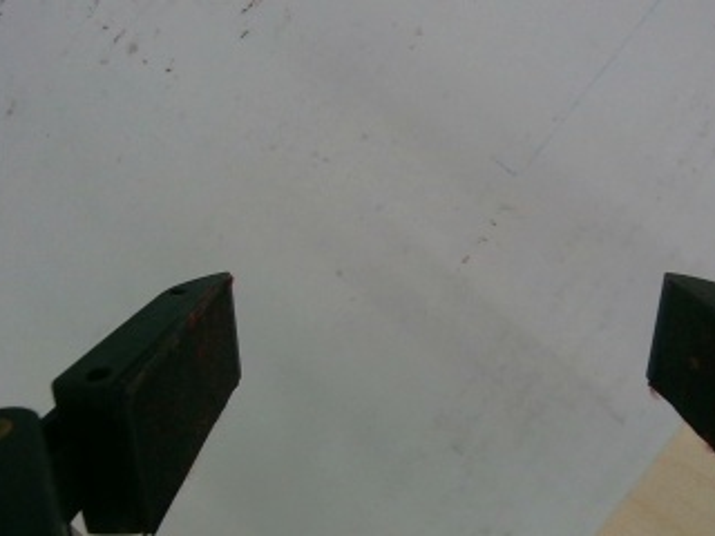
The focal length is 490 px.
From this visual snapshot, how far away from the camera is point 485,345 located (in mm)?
206

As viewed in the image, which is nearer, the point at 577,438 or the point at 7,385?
the point at 577,438

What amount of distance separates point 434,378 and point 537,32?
0.164 m

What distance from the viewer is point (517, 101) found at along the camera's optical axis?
0.215m

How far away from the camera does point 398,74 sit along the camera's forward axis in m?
0.224

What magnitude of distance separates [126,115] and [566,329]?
22.7 centimetres

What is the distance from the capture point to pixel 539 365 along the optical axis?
20.2 centimetres

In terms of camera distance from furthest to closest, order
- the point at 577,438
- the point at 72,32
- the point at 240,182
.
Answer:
the point at 72,32 → the point at 240,182 → the point at 577,438

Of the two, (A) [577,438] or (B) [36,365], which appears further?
(B) [36,365]

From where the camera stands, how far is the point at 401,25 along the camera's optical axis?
0.227 metres

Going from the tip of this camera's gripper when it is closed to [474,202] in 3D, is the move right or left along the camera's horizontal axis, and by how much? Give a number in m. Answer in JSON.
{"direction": "right", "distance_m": 0.034}

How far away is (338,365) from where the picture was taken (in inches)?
8.45

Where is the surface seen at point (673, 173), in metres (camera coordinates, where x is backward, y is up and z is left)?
(-0.202, 0.042, -0.139)

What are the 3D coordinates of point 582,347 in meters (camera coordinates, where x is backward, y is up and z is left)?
(-0.200, -0.034, -0.096)

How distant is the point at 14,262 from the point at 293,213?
13.6 centimetres

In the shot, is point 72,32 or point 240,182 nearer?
point 240,182

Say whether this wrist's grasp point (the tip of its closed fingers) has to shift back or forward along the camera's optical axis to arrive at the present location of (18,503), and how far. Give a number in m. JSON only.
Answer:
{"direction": "back", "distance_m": 0.058}

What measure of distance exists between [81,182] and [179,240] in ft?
0.189

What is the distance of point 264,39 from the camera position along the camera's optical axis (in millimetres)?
236

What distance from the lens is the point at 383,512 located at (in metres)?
0.206

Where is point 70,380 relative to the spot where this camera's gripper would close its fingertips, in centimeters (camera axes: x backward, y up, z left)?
(4.6, -0.8, 5.5)

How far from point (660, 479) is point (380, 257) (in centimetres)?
15.5

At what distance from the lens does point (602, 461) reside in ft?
0.639

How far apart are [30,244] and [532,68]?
0.818 ft

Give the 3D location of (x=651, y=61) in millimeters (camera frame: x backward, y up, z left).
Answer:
(-208, 94, -133)

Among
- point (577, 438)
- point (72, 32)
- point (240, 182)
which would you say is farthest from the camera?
point (72, 32)

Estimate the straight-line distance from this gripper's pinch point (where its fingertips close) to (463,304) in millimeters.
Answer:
103
